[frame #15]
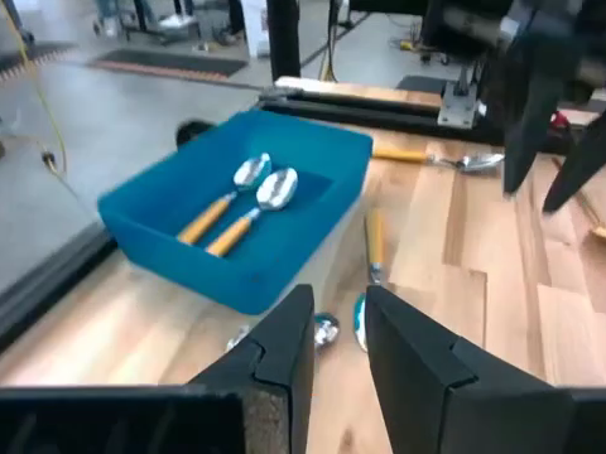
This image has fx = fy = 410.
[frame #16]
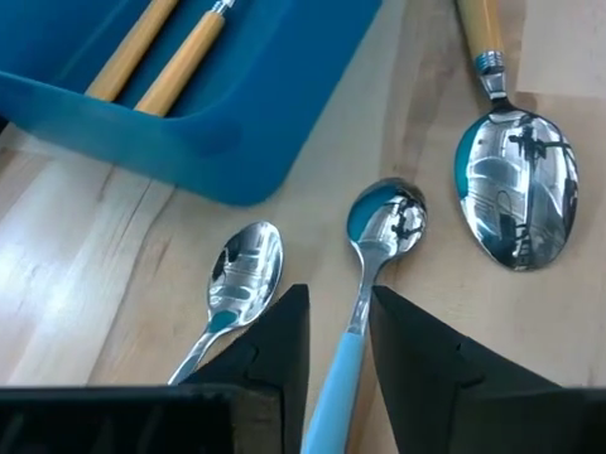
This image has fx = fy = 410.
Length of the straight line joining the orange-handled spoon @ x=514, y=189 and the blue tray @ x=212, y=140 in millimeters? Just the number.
110
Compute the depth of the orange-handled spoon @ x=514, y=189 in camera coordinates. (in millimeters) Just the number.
152
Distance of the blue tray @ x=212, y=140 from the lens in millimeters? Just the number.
129
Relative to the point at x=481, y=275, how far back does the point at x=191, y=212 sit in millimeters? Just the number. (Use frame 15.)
85
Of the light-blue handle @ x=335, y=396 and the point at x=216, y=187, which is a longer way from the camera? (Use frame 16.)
point at x=216, y=187
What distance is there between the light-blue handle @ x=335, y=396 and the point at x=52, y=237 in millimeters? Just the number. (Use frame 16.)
154
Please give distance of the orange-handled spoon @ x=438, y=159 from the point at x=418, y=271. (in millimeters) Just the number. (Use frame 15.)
224
